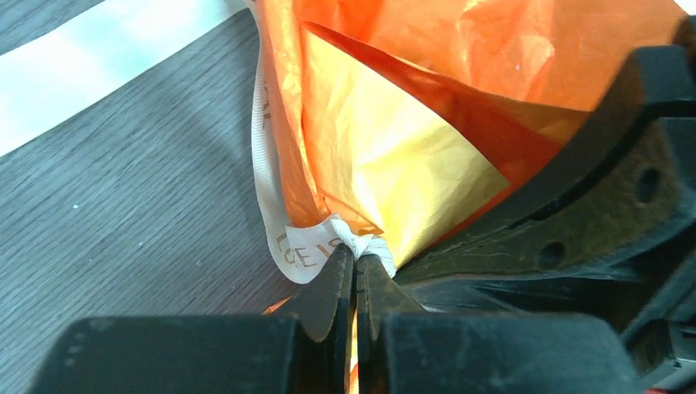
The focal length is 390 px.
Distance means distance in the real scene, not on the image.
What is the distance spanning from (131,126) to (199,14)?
0.051 meters

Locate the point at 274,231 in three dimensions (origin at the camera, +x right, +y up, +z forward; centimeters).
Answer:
(-3.2, -1.5, 17.4)

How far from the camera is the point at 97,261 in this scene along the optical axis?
0.152m

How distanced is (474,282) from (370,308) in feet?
0.209

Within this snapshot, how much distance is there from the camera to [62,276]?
148 millimetres

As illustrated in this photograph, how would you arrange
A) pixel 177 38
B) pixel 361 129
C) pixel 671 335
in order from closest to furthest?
pixel 671 335
pixel 361 129
pixel 177 38

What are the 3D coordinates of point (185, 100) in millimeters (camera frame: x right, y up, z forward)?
(-65, 39, 158)

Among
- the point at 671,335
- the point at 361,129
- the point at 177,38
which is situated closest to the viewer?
the point at 671,335

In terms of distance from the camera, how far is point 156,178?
0.514 ft

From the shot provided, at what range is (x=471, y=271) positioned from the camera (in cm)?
12.9

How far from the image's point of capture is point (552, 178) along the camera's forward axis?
0.366 ft

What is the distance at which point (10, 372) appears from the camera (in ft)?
0.477

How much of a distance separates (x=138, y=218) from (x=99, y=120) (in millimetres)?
39

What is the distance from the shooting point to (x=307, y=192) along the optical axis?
0.144 meters

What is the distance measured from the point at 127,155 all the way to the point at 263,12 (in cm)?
7.5

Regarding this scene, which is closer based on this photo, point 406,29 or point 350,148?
point 350,148

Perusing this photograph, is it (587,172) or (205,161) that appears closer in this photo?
(587,172)

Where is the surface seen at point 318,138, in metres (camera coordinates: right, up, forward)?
(-0.010, 0.020, 0.136)

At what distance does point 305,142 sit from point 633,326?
113 millimetres

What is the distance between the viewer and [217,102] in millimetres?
162

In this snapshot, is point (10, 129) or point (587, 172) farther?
point (10, 129)

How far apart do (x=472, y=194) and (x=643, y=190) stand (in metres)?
0.064

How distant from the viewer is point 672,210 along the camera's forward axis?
0.070m
